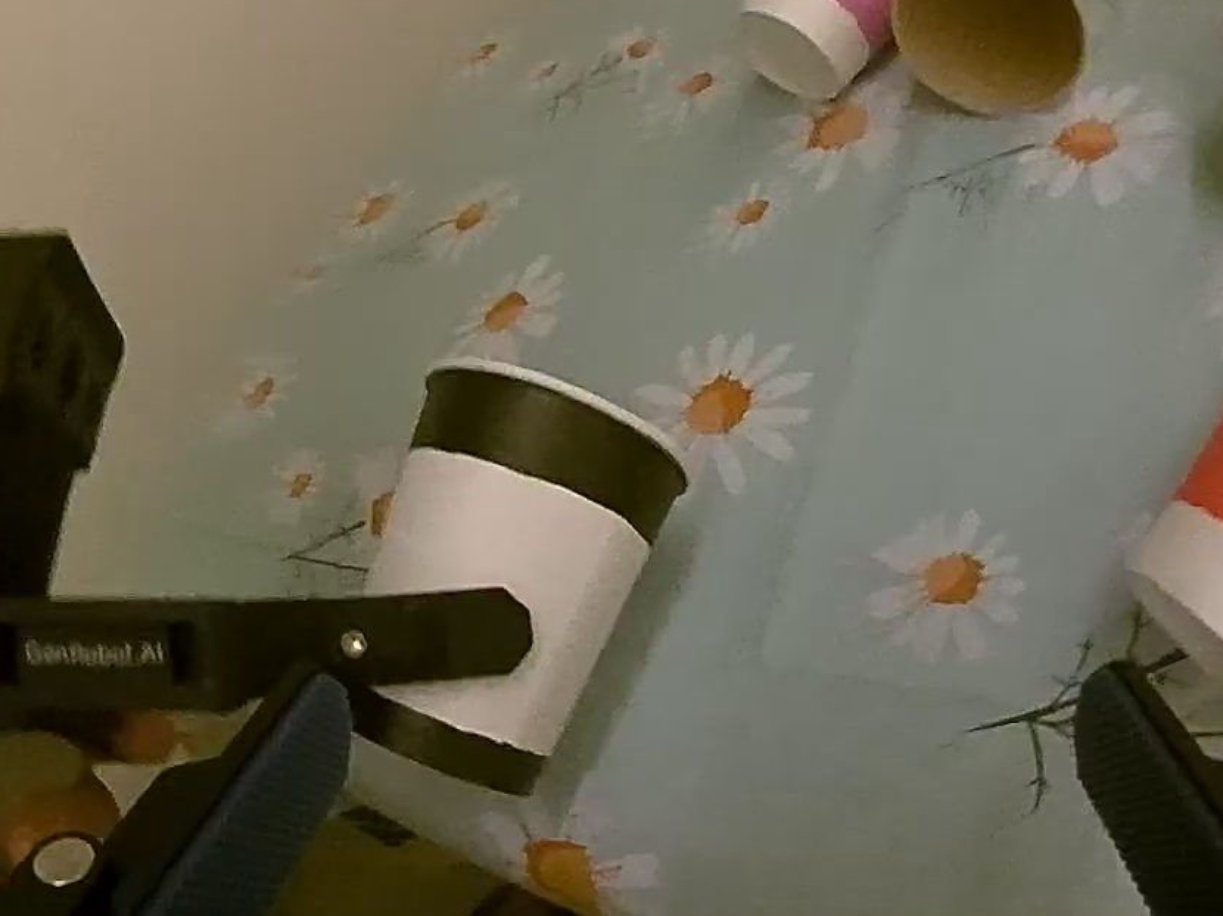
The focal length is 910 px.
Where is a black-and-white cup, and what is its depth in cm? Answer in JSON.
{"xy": [532, 488], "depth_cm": 19.3}
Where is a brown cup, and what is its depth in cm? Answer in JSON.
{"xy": [990, 22], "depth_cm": 29.1}
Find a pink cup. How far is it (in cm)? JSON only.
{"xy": [818, 15], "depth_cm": 32.2}
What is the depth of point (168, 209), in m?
0.691
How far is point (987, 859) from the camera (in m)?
0.176
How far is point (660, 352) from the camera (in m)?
0.321
